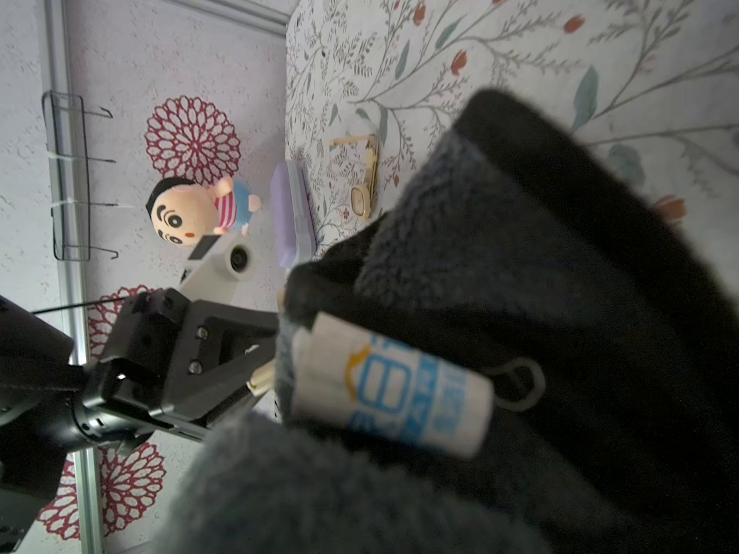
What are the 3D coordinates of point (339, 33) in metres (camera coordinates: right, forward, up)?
(-0.040, 0.394, 0.294)

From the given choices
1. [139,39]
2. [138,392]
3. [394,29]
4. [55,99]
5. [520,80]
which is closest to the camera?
[138,392]

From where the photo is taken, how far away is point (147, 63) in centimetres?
51.4

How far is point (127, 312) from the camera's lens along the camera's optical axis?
165 mm

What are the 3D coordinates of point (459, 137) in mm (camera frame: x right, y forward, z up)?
(16, 57, 23)

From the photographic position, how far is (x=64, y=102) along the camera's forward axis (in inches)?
17.36

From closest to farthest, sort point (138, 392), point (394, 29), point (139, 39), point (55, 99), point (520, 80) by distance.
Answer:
point (138, 392)
point (520, 80)
point (394, 29)
point (55, 99)
point (139, 39)

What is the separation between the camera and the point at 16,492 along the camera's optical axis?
0.17 metres

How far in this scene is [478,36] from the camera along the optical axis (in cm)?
22.5

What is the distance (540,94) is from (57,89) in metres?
0.66

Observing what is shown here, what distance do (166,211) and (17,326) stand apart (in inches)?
13.92

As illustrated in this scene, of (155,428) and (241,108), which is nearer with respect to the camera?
(155,428)

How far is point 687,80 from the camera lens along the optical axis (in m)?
0.14

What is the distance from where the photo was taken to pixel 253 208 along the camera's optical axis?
571mm

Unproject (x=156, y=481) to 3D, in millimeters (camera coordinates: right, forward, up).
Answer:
(-457, 626, -407)

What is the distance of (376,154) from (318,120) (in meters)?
0.18

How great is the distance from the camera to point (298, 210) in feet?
1.58

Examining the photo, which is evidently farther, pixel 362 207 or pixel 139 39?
pixel 139 39

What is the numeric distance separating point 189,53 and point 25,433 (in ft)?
2.04

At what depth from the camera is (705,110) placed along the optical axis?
13.9 cm

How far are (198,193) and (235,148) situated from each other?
6.69 inches

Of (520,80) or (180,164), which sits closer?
(520,80)

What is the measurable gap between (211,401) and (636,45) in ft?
0.87
